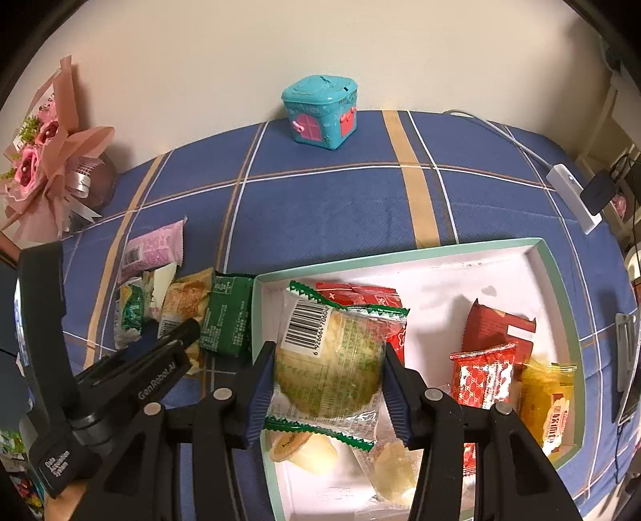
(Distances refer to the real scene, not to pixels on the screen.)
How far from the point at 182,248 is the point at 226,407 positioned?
23.2cm

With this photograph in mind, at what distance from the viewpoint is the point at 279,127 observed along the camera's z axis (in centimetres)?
33.4

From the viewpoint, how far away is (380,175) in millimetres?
262

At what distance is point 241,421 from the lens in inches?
2.61

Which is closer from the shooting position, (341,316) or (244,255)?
(341,316)

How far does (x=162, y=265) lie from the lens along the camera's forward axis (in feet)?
0.769

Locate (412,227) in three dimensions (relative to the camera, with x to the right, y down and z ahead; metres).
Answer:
(0.088, -0.055, 0.232)

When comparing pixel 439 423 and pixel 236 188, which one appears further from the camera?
pixel 236 188

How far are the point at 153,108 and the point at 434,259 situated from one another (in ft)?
1.659

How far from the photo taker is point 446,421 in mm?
61

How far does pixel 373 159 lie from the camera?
0.902ft

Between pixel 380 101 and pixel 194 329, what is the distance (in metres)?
0.410

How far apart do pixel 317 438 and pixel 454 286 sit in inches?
6.70

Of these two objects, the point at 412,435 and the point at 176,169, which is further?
the point at 176,169

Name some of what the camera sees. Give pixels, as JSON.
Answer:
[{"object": "clear green-edged packet", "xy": [332, 356]}, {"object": "tray", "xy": [557, 288]}]

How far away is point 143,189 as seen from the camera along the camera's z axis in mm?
330

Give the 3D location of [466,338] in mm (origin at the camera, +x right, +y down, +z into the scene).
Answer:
(116, 46, 176)

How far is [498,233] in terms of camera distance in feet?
0.717
